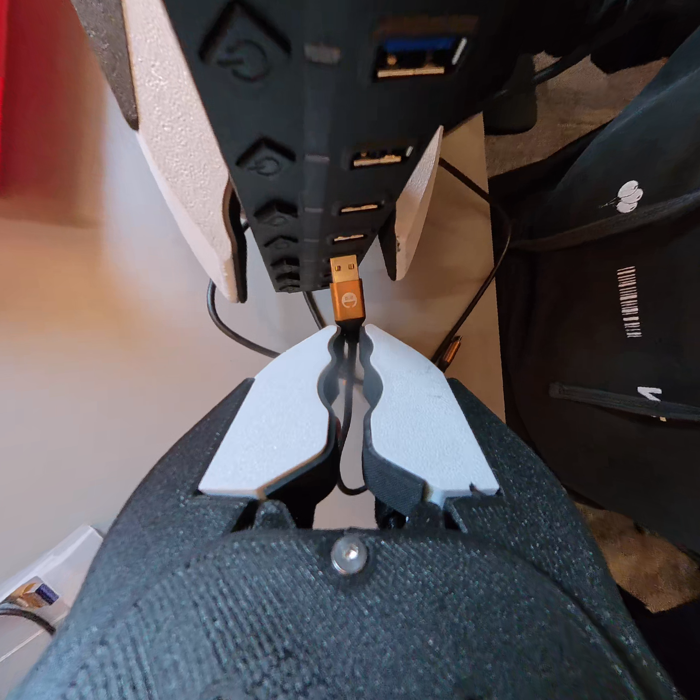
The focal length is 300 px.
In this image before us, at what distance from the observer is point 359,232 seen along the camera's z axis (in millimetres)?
104

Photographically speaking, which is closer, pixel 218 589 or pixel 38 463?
pixel 218 589

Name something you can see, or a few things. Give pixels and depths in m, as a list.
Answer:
- white table [72, 379]: 0.202 m
- black hub [303, 128]: 0.059 m

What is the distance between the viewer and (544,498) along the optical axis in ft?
0.204

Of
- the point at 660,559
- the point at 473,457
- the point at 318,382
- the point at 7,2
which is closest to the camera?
the point at 473,457

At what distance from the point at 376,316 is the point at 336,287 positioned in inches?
4.92

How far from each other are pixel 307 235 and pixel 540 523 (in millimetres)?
98

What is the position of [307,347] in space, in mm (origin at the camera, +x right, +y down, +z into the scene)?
(-16, -1, 110)

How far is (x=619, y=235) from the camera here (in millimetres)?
207

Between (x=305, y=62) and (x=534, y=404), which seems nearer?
(x=305, y=62)

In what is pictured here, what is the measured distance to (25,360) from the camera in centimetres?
19.6

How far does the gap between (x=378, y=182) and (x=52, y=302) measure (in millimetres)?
236

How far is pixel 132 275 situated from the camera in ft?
0.679

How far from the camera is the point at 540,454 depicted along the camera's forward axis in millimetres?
283

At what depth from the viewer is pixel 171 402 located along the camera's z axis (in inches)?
8.50

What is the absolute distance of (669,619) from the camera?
0.223 meters

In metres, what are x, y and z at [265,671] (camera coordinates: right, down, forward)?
(-0.011, 0.041, 0.039)

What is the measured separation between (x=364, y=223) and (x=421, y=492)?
0.081 meters
